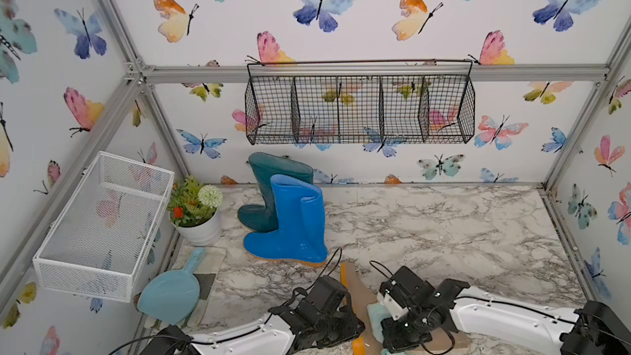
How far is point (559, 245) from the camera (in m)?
1.094
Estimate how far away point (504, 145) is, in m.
1.158
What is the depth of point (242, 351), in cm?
52.2
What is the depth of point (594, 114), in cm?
102.5
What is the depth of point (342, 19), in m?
0.875
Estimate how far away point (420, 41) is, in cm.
91.3
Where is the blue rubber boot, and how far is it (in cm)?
(299, 207), 85.0 cm
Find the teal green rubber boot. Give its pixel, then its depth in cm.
(257, 218), 108.9 cm
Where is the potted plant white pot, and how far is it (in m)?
(195, 217), 1.028 m
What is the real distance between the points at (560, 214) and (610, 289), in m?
0.297
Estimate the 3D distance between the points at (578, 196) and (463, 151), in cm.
36.1
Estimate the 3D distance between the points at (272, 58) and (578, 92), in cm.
81.3
